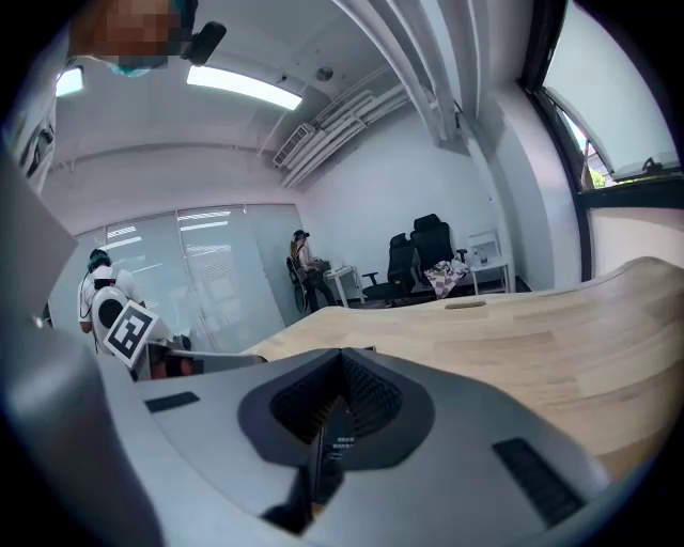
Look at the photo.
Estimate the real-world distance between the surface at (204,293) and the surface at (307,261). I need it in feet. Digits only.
5.4
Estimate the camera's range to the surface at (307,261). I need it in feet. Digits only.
8.5
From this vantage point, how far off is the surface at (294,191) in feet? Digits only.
10.8
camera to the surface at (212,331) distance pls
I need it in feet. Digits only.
6.2
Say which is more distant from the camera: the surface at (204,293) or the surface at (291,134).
surface at (291,134)
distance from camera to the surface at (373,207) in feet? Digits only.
8.0
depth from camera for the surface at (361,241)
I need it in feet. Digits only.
8.9
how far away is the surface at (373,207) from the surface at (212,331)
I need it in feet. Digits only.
10.1
